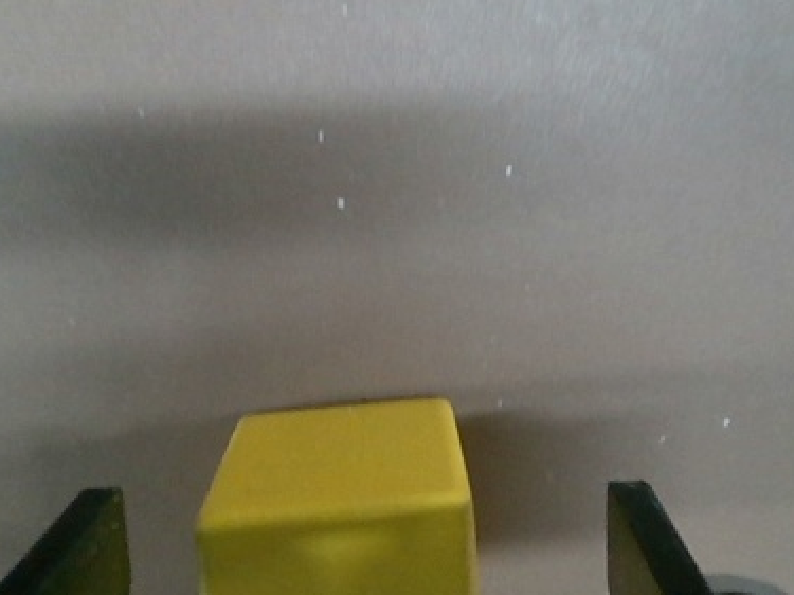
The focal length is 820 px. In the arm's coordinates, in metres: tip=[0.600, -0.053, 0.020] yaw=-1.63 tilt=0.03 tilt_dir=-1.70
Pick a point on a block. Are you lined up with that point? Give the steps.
Block: at (344, 551)
Where the gripper would land: (368, 504)
Offset right in the picture ≈ -0.003 m
Offset up in the picture ≈ 0.002 m
Picture right, in the arm's axes = (cos(yaw), sin(yaw)) = (cos(-1.63), sin(-1.63)) = (-0.059, -0.998)
Picture up, in the arm's axes = (-sin(yaw), cos(yaw)) = (0.998, -0.059)
Move = offset right * picture right + offset up * picture up = -0.003 * (-0.059, -0.998) + 0.002 * (0.998, -0.059) = (0.002, 0.003) m
Target = tip + move = (0.600, -0.053) + (0.002, 0.003) = (0.602, -0.050) m
Distance to move = sqrt(0.002^2 + 0.003^2) = 0.004 m
Lined up (within 0.02 m)? 0.004 < 0.02, so yes
